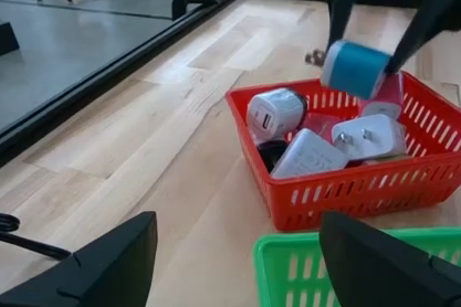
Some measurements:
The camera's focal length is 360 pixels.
[request] Find the left/right offset of the red basket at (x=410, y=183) relative to the tips of the gripper. Report lengths in cm. Tell me briefly.
[reply] Approximately 11.7 cm to the right.
[request] What's the remaining forward stroke to the red basket (cm)? Tell me briefly.
[reply] Around 11.0 cm to go.
